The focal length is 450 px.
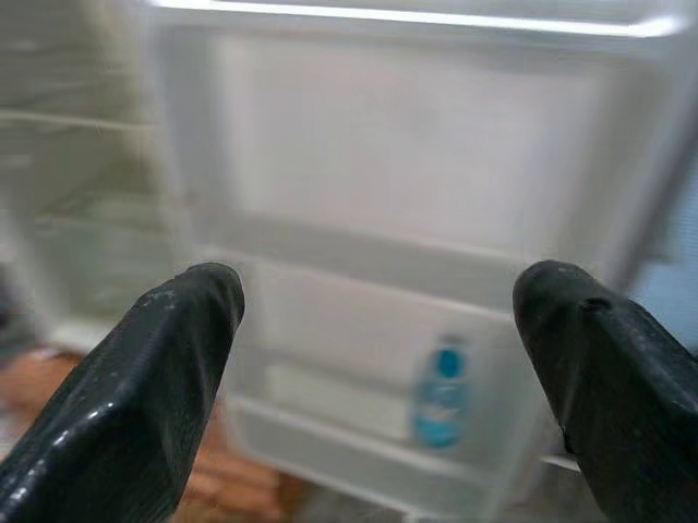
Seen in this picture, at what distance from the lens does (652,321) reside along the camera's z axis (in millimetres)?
69

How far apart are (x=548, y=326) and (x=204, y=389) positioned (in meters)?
0.067

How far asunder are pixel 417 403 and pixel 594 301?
0.454 metres

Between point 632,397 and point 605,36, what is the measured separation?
0.238 metres

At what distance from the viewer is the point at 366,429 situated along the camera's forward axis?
560 mm

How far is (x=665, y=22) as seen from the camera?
0.741 feet

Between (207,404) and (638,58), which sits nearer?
(207,404)

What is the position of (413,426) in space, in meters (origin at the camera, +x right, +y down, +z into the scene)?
(0.072, 0.196, 0.524)

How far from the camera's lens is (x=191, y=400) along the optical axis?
74mm

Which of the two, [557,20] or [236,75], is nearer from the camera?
[557,20]

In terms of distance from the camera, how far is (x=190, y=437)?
0.246 ft

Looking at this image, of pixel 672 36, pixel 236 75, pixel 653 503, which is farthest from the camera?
pixel 236 75

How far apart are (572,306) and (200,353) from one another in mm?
66

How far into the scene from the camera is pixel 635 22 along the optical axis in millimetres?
229

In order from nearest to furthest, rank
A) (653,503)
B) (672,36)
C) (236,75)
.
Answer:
(653,503), (672,36), (236,75)

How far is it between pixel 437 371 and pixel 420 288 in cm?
10.2

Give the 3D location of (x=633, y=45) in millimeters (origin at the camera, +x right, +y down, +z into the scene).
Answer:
(148, -114, 234)

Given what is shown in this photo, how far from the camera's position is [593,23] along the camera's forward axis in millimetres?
233

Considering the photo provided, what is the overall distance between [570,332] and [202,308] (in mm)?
66

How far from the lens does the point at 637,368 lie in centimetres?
6.3

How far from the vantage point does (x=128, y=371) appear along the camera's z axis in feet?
0.199

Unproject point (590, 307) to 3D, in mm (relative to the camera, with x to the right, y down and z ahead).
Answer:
(40, 8, 75)

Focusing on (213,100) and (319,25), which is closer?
(319,25)
